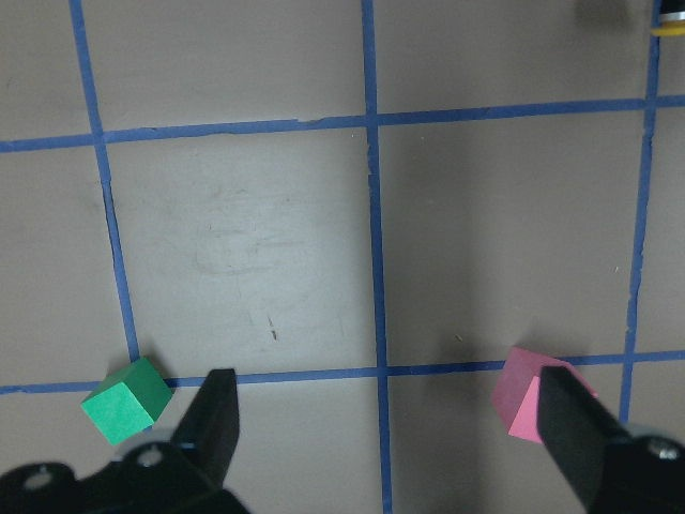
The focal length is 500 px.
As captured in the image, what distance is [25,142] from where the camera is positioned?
435 mm

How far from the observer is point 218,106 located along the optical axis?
1.402 ft

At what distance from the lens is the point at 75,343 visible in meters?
0.480

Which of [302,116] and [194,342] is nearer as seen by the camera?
[302,116]

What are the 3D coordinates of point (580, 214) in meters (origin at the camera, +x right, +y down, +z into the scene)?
(0.206, -0.037, 0.449)

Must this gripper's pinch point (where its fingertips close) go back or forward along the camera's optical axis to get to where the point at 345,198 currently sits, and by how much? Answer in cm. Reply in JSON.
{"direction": "forward", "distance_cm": 28.7}

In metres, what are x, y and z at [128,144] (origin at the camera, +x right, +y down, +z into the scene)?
(-0.193, -0.097, 0.435)

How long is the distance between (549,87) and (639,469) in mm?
394

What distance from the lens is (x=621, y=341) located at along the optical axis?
1.570ft

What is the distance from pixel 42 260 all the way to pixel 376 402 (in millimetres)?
342

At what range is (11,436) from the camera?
0.505 meters

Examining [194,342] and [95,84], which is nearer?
[95,84]

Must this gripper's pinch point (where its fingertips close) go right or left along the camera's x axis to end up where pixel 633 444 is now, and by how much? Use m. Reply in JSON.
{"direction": "right", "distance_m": 0.048}

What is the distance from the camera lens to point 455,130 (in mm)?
432

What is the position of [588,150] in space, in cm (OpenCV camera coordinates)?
(20.6, -9.2, 43.6)

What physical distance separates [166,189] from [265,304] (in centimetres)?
13.7

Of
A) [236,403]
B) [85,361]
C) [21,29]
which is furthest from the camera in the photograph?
[85,361]

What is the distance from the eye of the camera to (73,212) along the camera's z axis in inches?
17.70

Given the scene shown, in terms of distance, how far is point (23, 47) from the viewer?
41.6cm

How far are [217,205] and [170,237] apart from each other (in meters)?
0.054

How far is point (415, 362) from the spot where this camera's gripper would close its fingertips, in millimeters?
335

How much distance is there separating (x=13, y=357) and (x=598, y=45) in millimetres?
604

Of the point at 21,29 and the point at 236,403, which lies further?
the point at 21,29

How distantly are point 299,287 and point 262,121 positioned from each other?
0.152 m

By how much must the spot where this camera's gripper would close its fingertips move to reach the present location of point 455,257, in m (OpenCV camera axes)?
(0.084, -0.037, 0.300)

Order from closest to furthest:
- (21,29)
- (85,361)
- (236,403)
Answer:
1. (236,403)
2. (21,29)
3. (85,361)

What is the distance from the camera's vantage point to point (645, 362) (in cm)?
48.4
